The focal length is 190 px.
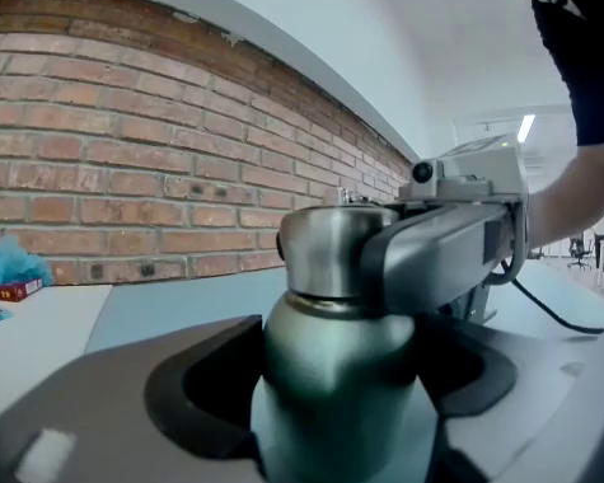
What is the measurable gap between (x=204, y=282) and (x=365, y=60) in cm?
103.0

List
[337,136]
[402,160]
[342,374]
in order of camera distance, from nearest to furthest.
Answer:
[342,374] < [337,136] < [402,160]

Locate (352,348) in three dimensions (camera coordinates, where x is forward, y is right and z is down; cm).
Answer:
(7.5, 2.0, 4.6)

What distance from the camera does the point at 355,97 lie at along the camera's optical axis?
613 millimetres

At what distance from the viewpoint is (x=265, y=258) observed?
21.93 inches

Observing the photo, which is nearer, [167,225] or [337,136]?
[167,225]

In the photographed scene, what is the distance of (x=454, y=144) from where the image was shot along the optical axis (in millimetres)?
1292

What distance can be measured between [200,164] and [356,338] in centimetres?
48.8

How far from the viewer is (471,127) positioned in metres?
1.278

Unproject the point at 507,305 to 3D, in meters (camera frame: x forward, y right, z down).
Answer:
(0.814, 1.340, 0.474)

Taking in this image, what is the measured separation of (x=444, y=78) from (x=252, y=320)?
2.638 metres

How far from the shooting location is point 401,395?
7.8cm

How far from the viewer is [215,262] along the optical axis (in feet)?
1.535

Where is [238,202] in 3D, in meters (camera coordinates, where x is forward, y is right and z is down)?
(0.493, -0.166, -0.098)

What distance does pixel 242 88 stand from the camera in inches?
17.71

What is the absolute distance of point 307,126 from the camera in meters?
0.617

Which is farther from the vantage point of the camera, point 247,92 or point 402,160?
point 402,160

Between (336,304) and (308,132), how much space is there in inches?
26.84

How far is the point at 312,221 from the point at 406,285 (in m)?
0.047

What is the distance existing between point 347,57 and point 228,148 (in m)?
0.574

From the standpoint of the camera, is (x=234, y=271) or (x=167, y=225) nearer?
(x=167, y=225)

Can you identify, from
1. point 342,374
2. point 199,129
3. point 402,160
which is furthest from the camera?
point 402,160

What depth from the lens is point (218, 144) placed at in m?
0.440
